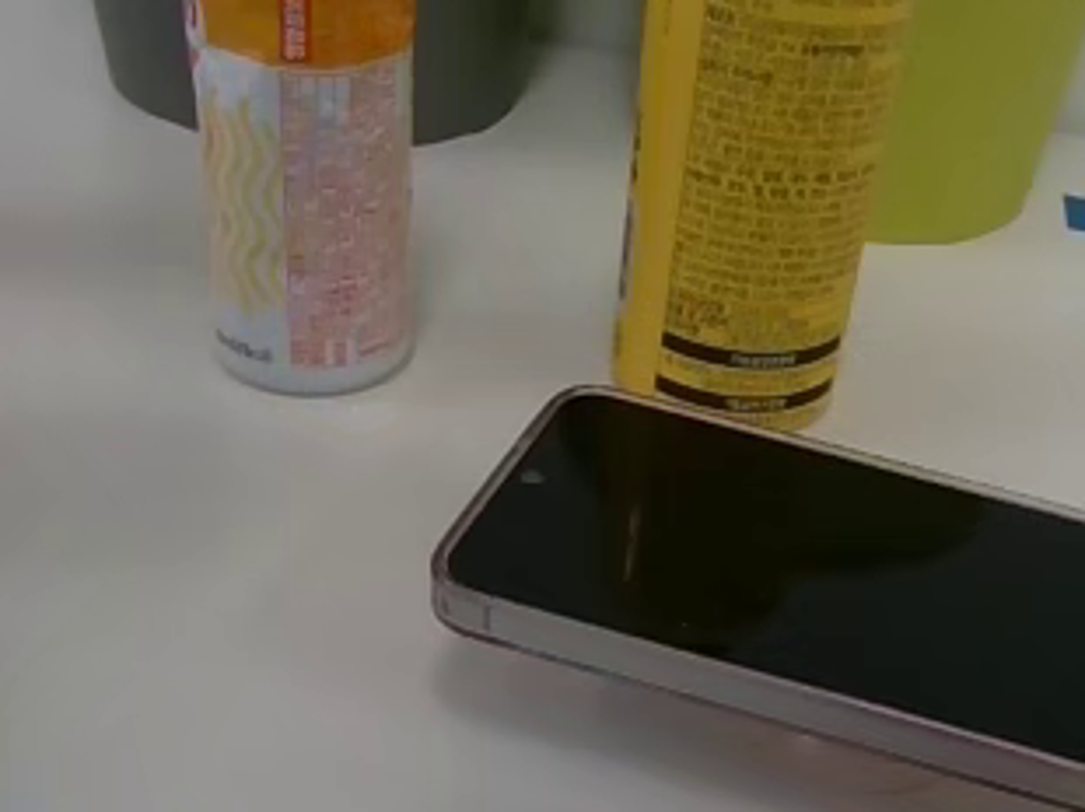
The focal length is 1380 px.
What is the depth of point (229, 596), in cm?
29.2
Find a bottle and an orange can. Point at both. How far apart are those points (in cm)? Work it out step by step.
Bottle: pixel (785, 5), depth ~ 30.3 cm
Orange can: pixel (302, 89), depth ~ 31.1 cm
Gap across the image ~ 11.1 cm
Depth gap = 31.1 - 30.3 = 0.8 cm
Straight-line distance = sqrt(gap across the image**2 + depth gap**2) = sqrt(11.1**2 + 0.8**2) = 11.1 cm
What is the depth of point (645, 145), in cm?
34.1
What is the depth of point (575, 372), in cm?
39.1
